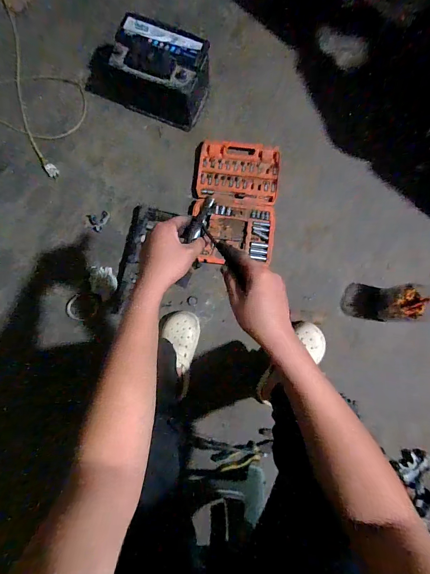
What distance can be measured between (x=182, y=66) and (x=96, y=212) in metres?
0.475

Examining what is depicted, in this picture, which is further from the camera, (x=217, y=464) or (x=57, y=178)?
(x=57, y=178)

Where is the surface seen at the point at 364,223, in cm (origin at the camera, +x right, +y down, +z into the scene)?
(45.8, -19.4, 91.2)

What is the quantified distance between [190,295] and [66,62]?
2.900 ft

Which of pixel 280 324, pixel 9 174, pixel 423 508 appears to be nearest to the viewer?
pixel 280 324

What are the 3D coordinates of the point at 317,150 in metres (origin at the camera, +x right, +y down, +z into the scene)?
(0.321, -0.430, 0.937)

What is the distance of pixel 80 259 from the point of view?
3.060 ft

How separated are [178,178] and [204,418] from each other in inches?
29.20

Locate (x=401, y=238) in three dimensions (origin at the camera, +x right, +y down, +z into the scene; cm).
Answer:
(57.3, -14.9, 91.5)

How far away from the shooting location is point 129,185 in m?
0.946

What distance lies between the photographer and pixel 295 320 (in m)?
0.872

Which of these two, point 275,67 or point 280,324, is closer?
point 280,324

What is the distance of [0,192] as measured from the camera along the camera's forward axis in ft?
3.045

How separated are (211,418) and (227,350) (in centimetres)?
20.6

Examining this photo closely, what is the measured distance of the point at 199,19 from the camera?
3.294ft

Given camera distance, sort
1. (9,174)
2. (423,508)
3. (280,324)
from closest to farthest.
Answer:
(280,324), (423,508), (9,174)

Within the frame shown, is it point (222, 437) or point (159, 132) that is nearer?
point (222, 437)

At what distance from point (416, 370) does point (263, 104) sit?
977mm

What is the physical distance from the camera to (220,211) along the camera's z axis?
916mm

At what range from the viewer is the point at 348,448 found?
0.317m

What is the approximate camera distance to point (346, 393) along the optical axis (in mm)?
883

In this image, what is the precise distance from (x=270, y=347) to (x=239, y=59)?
3.555 ft

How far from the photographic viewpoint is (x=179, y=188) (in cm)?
93.2
